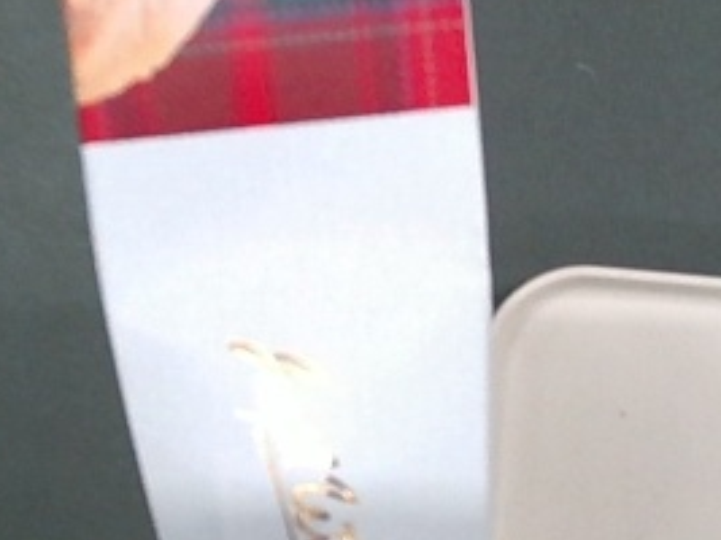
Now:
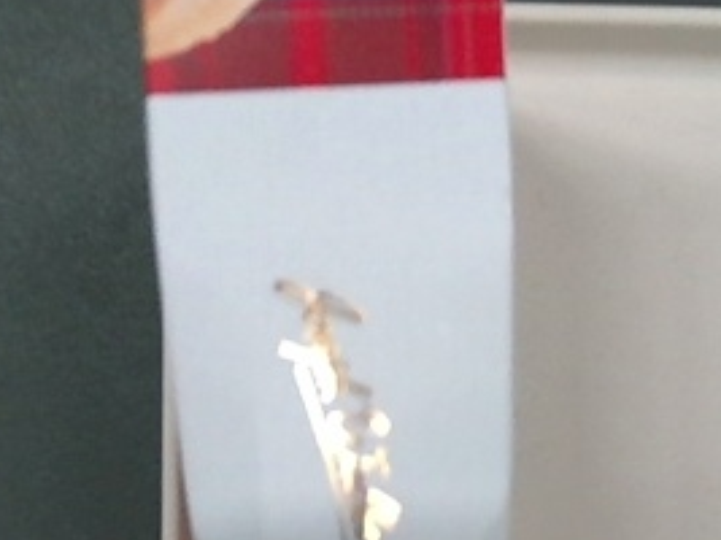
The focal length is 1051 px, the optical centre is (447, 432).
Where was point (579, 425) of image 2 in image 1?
[687, 511]
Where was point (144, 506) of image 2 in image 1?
out of view
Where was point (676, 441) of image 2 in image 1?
out of view
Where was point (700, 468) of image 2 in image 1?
out of view
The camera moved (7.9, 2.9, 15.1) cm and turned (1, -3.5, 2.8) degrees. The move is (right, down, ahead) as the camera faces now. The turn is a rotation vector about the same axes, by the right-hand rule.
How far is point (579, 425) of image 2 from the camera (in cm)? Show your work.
In image 1: (687, 511)
Lens distortion: small
With the camera's turn undone = (687, 511) rotated by (-1, 3.5, -2.8) degrees = (760, 517)
Parallax in x = 760 - 579 = 181 px
Pixels from centre = 760 - 447 = 313 px
Depth = (focal length * move right - pixels from centre * move ahead) / parallax = (1051 * 7.9 - 313 * 15.1) / 181 = (8302.9 - 4726.3) / 181 = 3576.6 / 181 = 19.8 cm
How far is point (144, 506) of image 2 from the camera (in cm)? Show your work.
In image 1: out of view, so can't triangulate
Depth by eye: about 19.9 cm
